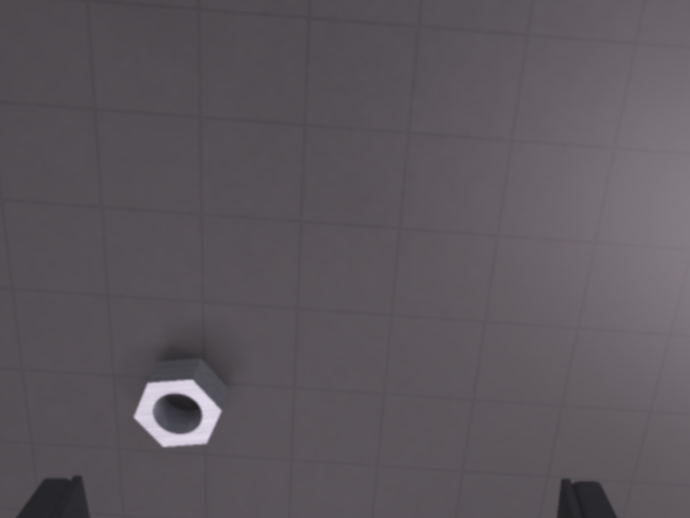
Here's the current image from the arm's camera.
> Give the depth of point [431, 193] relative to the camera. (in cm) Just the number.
25.4
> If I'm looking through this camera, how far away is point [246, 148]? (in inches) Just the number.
9.8
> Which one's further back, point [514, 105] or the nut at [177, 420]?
nut at [177, 420]
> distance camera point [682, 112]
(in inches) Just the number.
9.4
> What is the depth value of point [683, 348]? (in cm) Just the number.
27.3
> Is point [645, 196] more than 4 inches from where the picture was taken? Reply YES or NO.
YES
